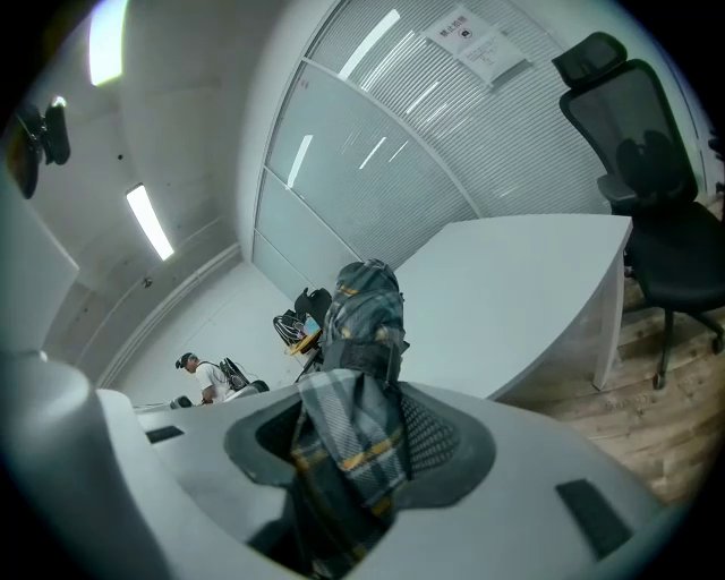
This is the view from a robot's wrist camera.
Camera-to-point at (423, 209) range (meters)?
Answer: 1.073
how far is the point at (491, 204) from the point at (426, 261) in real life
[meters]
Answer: 0.600
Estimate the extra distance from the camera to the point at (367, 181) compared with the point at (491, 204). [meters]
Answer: 0.280
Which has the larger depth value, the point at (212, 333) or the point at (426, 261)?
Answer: point at (212, 333)
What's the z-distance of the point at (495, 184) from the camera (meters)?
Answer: 0.746
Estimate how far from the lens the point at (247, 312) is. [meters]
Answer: 2.643
